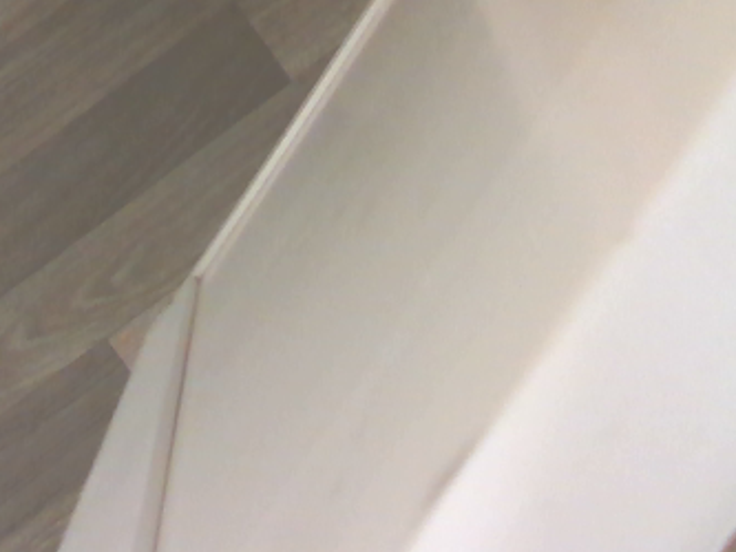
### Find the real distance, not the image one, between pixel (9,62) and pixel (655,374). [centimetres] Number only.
79.1

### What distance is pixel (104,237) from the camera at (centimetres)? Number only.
86.1

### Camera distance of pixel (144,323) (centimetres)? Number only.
86.9

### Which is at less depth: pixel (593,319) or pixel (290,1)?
pixel (593,319)

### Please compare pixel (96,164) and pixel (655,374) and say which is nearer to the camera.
pixel (655,374)

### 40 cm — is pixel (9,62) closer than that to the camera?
nope

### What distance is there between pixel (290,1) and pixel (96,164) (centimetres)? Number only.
16.5

